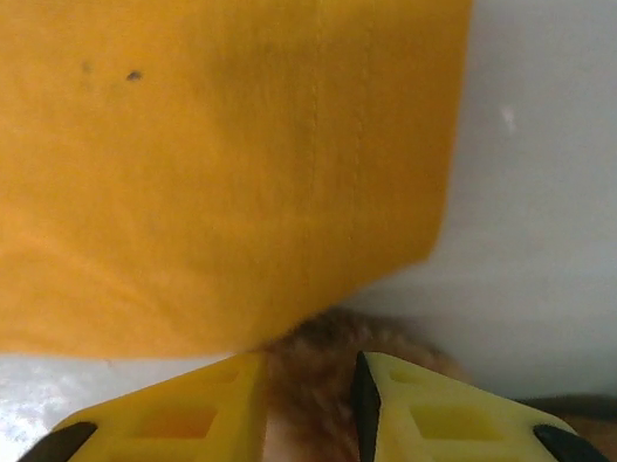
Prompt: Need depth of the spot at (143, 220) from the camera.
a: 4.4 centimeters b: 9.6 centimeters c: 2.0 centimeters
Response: b: 9.6 centimeters

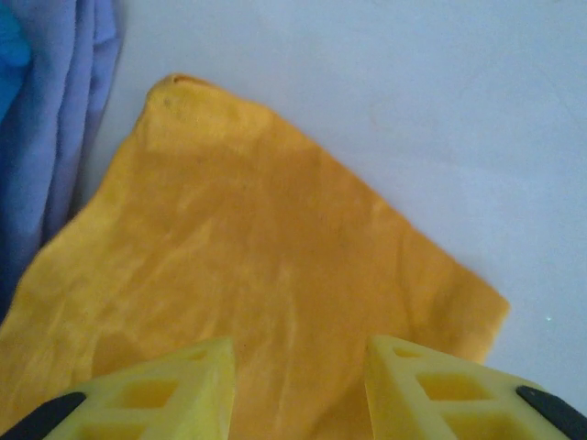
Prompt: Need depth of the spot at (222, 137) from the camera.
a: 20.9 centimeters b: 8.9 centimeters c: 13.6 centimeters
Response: c: 13.6 centimeters

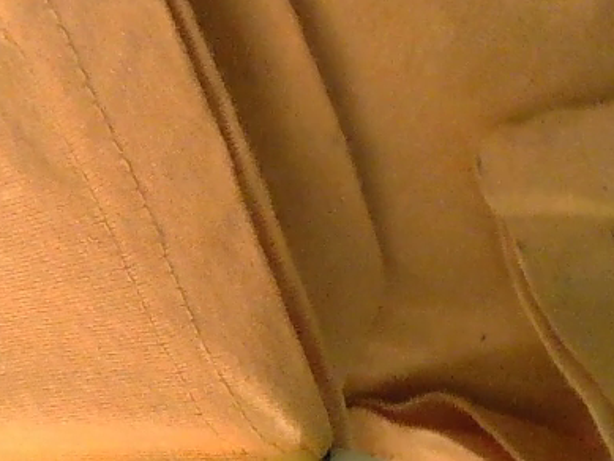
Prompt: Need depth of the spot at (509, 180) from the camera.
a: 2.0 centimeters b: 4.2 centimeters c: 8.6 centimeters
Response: c: 8.6 centimeters

